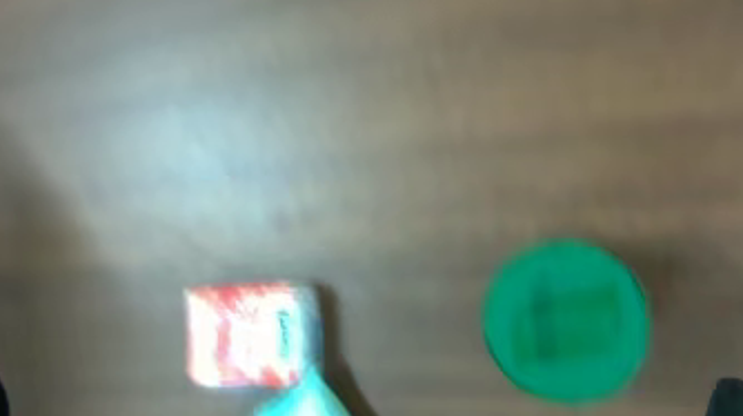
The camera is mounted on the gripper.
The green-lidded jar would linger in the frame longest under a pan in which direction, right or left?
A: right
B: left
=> A
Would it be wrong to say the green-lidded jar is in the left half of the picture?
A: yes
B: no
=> A
